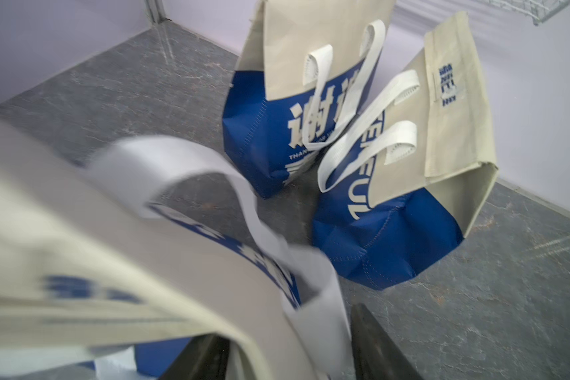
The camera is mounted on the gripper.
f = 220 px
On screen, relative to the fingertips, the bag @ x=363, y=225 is higher.
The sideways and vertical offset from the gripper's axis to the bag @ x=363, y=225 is 78 mm right and 48 mm down.
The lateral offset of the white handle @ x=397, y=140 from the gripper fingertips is 85 mm right.
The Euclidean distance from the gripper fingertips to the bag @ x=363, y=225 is 163 mm.
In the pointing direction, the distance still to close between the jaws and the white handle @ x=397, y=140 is 115 mm.
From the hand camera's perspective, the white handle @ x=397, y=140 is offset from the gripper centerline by 43 mm up.
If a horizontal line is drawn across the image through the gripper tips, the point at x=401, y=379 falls below it.
